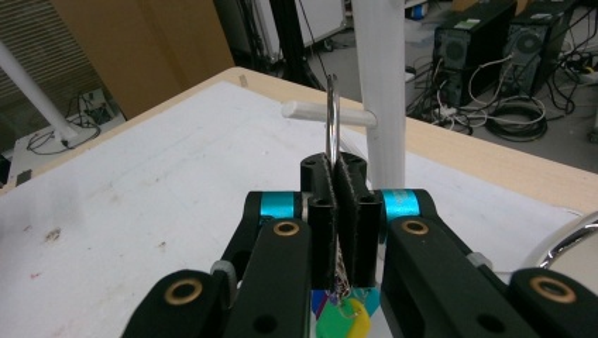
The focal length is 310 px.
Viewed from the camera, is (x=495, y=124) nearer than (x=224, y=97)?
No

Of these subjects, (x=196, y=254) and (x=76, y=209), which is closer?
(x=196, y=254)

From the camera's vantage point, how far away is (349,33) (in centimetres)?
259.4

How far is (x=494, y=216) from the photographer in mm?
247

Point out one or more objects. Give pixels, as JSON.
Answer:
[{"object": "white peg", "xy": [310, 110]}, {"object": "thin metal key ring", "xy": [332, 116]}]

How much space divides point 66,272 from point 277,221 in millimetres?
338

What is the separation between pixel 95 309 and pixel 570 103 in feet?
5.64

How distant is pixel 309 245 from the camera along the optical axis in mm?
65

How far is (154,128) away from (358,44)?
46.4 centimetres

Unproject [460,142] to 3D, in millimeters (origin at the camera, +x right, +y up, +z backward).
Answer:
(185, 29, -348)

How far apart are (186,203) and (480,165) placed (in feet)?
1.04

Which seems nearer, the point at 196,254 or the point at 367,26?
the point at 367,26

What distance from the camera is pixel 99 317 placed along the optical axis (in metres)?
0.26

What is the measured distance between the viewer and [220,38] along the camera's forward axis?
1.89 m

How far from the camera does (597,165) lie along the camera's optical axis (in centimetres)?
103.4

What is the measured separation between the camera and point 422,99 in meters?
1.52

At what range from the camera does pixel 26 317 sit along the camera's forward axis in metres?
0.27

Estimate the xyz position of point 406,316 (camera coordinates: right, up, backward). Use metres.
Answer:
(0.023, -0.032, -0.065)
